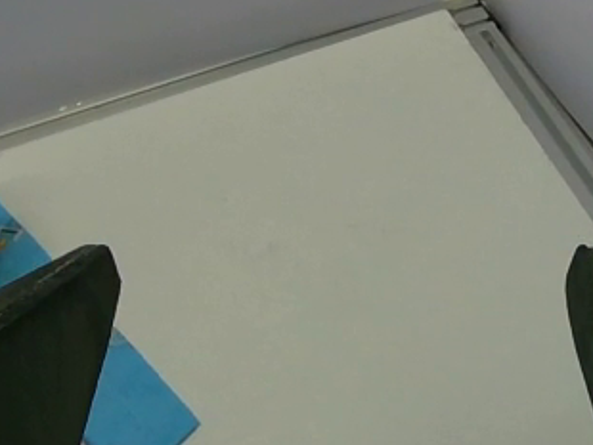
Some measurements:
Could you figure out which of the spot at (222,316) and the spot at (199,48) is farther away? the spot at (199,48)
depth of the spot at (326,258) 605 mm
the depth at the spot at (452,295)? 560 mm
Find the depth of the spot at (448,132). 664 mm
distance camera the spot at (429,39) 752 mm
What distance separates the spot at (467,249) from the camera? 582 mm
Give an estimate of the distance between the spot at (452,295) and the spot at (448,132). 170 mm
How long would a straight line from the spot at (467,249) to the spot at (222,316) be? 196 mm
